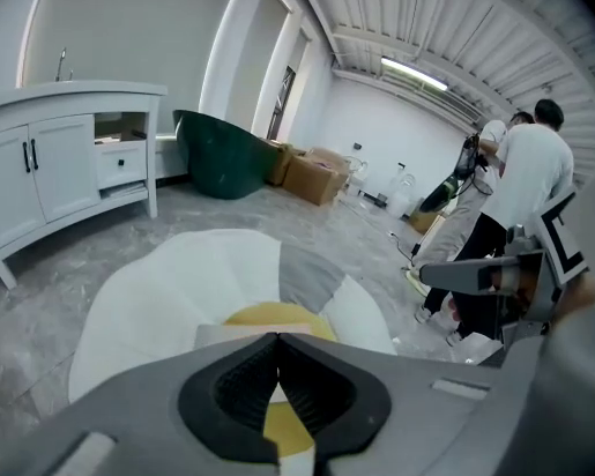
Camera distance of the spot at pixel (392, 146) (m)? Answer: 3.342 metres, roughly.
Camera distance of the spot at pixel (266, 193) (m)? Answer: 1.833 metres, roughly.
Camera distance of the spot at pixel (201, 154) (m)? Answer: 1.051 metres, roughly.
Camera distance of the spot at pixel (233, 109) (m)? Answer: 1.642 metres, roughly.
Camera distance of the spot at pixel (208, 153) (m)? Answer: 1.053 metres, roughly.
